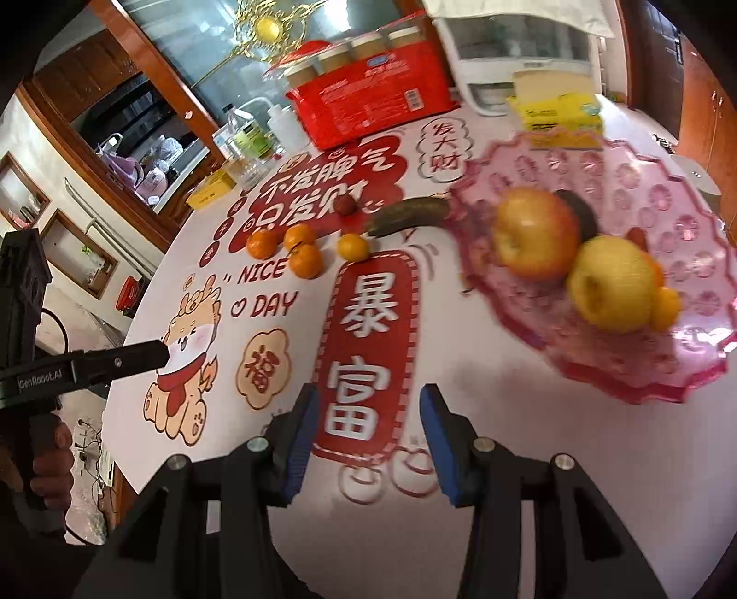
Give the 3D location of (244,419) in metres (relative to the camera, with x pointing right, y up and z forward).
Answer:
(-0.131, -0.108, 0.262)

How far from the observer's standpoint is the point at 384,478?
0.187 metres

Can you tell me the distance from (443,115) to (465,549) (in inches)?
24.04

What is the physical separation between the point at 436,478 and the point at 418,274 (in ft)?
0.590

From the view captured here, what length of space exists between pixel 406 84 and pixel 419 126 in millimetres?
86

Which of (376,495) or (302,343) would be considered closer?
(376,495)

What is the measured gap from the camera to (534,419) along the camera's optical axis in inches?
6.51

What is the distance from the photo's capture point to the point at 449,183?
312 millimetres

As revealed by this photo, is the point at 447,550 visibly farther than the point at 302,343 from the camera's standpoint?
No

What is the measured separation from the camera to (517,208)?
0.148m

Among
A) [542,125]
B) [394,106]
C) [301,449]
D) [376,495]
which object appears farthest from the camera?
[394,106]

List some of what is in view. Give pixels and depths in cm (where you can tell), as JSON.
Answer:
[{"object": "blackened banana", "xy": [409, 215], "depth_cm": 27.7}, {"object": "apple", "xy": [534, 240], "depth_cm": 14.3}, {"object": "pink fruit tray", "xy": [691, 221]}, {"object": "yellow pear", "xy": [610, 287], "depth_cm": 12.2}]

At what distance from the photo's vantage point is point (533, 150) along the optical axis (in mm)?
213

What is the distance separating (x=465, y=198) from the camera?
0.200 meters

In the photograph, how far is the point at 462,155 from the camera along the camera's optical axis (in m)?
0.333

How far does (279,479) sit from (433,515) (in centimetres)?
15.0

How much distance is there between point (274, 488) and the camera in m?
0.064

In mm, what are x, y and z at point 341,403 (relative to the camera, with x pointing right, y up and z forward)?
(-24, -73, 232)
